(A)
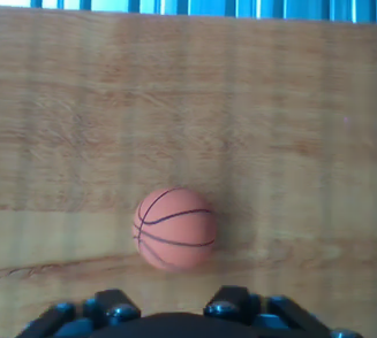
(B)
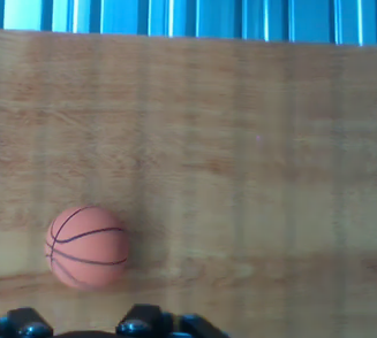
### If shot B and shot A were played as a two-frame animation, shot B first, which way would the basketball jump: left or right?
right

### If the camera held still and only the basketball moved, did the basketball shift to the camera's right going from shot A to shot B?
no

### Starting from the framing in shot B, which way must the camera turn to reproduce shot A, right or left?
left

